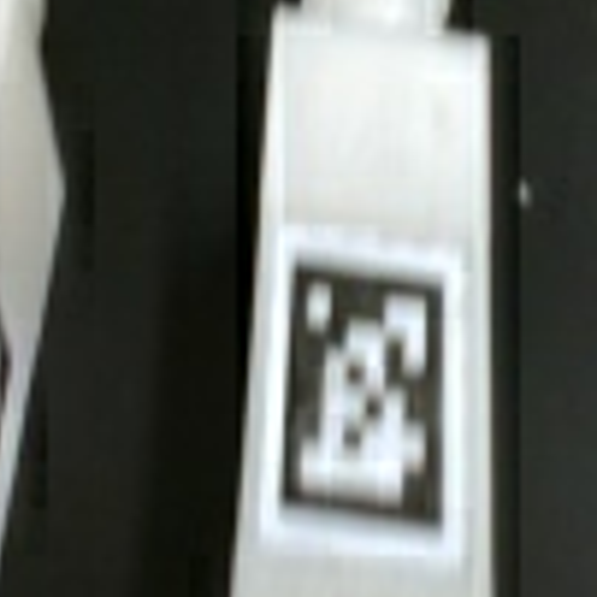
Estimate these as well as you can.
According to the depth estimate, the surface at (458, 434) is 0.110 m from the camera.
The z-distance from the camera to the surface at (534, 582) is 0.140 m.
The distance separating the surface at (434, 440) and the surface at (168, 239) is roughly 0.060 m.
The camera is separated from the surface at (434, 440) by 0.110 m.
